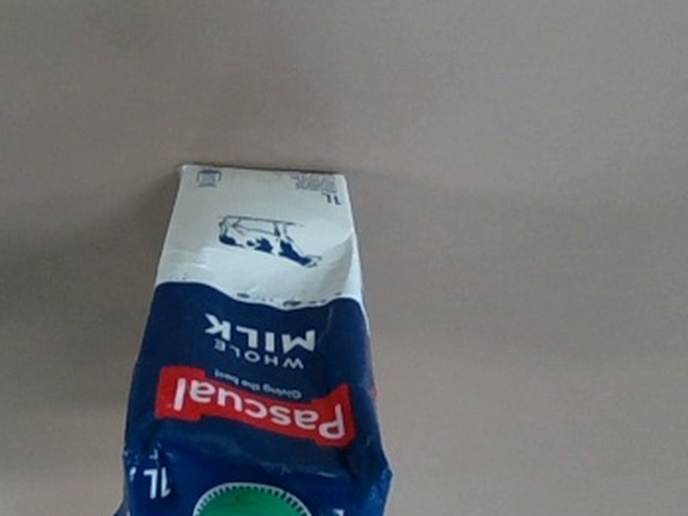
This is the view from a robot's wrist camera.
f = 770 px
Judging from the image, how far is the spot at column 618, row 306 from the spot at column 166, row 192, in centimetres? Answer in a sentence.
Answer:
The distance from the spot at column 618, row 306 to the spot at column 166, row 192 is 23.3 centimetres.
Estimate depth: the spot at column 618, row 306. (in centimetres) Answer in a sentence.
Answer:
The spot at column 618, row 306 appears at a camera distance of 40.5 centimetres.
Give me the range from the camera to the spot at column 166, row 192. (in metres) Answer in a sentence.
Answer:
From where the picture was taken, the spot at column 166, row 192 is about 0.353 metres away.
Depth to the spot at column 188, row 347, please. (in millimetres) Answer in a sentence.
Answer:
The distance between the lens and the spot at column 188, row 347 is 222 millimetres.
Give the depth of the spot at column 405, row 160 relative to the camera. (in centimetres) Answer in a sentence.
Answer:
The z-distance from the camera to the spot at column 405, row 160 is 35.9 centimetres.
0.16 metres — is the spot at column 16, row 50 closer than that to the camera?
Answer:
Nope
